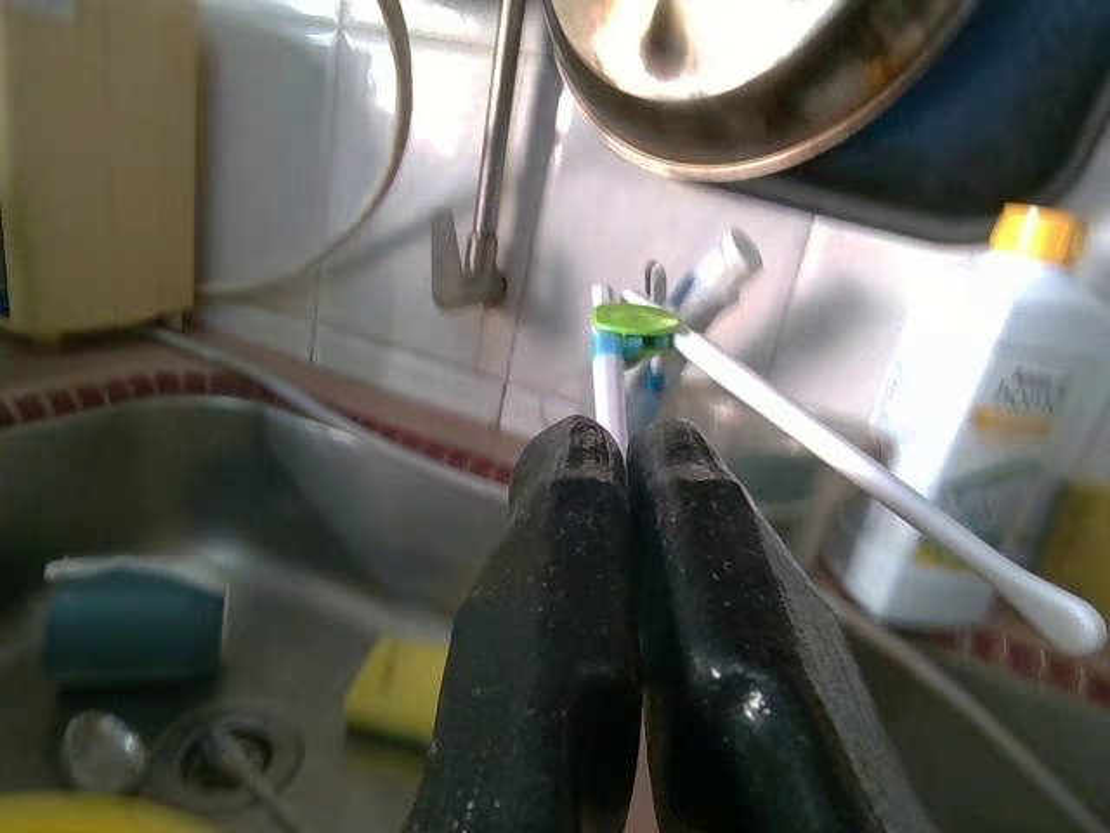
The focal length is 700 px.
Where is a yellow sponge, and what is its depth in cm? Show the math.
Pixel: (394, 689)
Opposite edges: (385, 736), (403, 641)
Span in the image = sqrt((403 - 385)^2 + (736 - 641)^2) = 97 px
Physical span: about 6.4 cm
Depth = focal length * physical span / span in the image = 700 * 6.4 / 97 = 46.2 cm
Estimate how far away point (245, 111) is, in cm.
57.9
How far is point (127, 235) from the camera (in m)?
0.534
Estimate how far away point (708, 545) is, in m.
0.065
